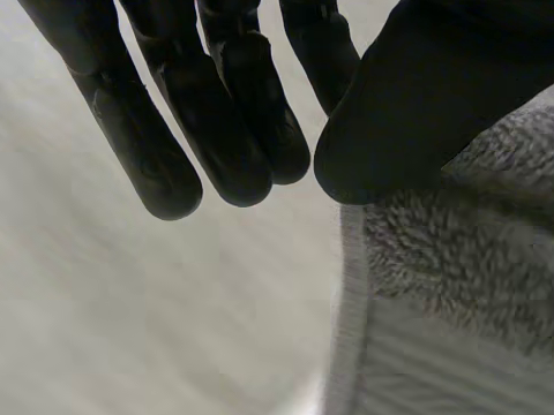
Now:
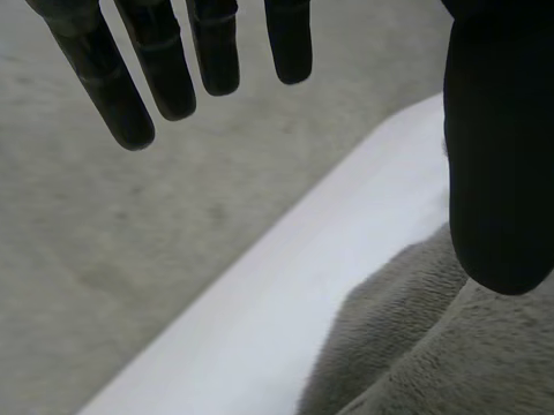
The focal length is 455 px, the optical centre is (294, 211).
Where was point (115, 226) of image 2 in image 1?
[197, 311]
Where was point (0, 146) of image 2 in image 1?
[95, 238]
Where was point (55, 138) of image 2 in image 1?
[144, 226]
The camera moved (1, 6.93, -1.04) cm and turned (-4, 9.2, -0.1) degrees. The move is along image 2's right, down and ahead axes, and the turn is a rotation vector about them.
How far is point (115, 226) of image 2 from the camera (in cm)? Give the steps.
In image 1: (197, 311)
Lens distortion: small
Without the rotation = (197, 311) rotated by (4, -9.2, 0.1) degrees = (119, 282)
Parallax in y = 282 - 226 = 56 px
Pixels from centre = 282 - 211 = 71 px
Depth = (focal length * move down - pixels from centre * move ahead) / parallax = (455 * 6.93 - 71 * (-1.04)) / 56 = (3153.15 - (-73.84)) / 56 = 3226.99 / 56 = 57.6 cm
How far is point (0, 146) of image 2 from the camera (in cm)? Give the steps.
In image 1: (95, 238)
Lens distortion: small
Without the rotation = (95, 238) rotated by (4, -9.2, 0.1) degrees = (1, 207)
Parallax in y = 207 - 146 = 61 px
Pixels from centre = 207 - 211 = -4 px
Depth = (focal length * move down - pixels from centre * move ahead) / parallax = (455 * 6.93 - (-4) * (-1.04)) / 61 = (3153.15 - 4.16) / 61 = 3148.99 / 61 = 51.6 cm
